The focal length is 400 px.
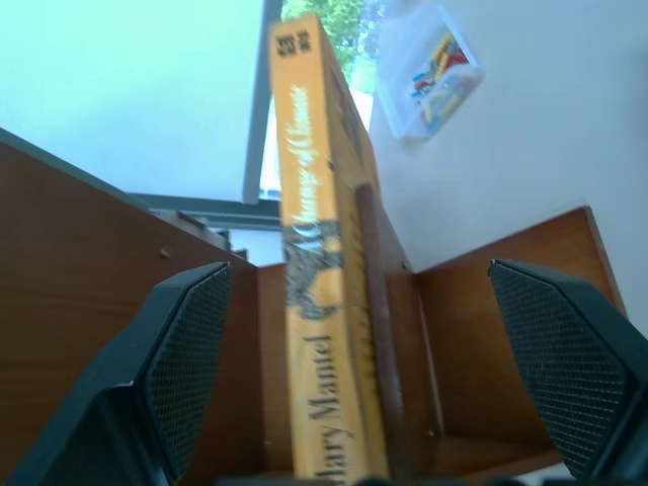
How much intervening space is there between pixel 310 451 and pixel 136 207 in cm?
16.5

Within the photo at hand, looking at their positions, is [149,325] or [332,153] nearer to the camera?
[149,325]

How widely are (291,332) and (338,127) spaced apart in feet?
0.353

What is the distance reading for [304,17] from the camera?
19.8cm

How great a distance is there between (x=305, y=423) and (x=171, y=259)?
0.143 metres

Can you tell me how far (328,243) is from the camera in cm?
16.6

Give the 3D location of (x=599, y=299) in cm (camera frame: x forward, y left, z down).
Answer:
(7.4, -5.2, 1.0)

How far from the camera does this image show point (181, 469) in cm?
7.1

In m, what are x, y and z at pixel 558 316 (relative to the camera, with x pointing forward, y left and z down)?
(0.077, -0.046, 0.014)

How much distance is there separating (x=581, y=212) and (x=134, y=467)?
300 mm

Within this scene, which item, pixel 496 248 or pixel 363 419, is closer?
pixel 363 419

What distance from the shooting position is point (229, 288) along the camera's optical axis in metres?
0.103

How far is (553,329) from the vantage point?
0.259ft

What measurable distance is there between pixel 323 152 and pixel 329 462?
125 mm

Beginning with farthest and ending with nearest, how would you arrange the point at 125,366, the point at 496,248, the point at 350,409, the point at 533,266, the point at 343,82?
the point at 496,248
the point at 343,82
the point at 350,409
the point at 533,266
the point at 125,366

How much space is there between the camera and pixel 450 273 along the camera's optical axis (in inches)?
15.36

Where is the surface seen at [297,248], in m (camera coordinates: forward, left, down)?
(0.170, 0.011, 0.001)

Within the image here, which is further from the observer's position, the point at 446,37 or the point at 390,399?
the point at 446,37

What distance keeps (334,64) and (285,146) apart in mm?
72

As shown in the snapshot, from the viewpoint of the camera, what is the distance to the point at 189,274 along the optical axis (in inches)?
3.53

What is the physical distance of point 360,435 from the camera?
0.483 feet

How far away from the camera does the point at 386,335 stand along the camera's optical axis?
19.3cm

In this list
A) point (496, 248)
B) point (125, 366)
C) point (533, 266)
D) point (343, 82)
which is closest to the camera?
point (125, 366)
